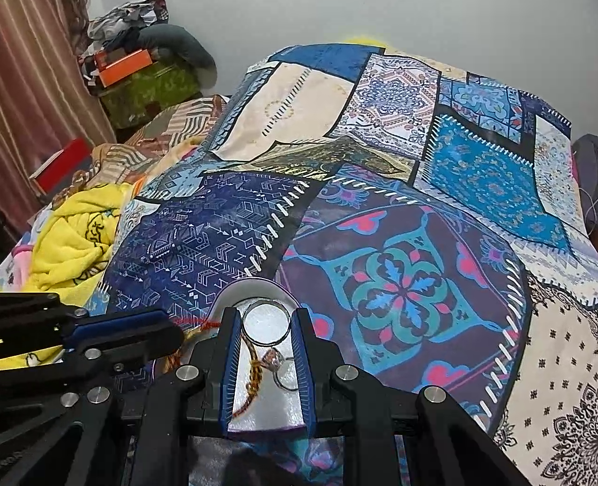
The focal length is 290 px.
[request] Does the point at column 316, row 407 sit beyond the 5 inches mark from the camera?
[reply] No
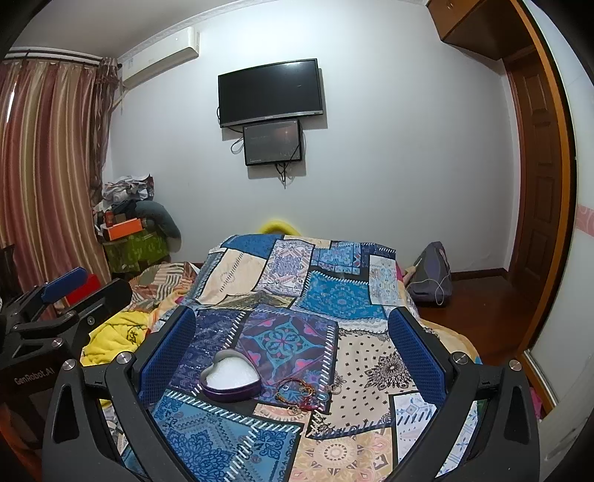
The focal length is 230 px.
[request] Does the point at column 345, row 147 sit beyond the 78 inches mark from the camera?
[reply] No
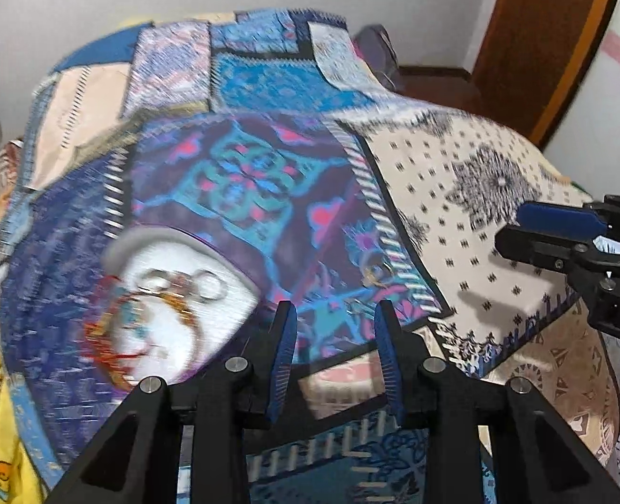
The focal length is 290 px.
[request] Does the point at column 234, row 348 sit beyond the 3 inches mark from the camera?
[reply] Yes
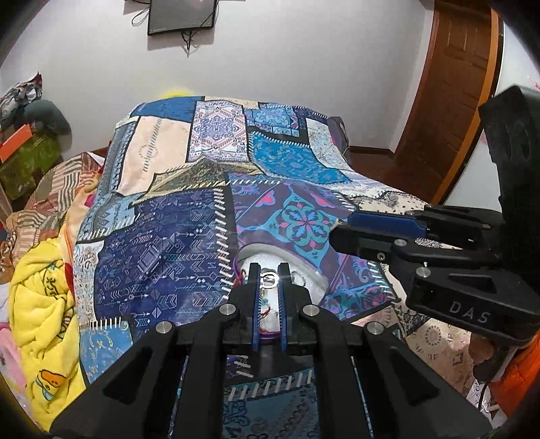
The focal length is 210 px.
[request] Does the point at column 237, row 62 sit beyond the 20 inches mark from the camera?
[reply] Yes
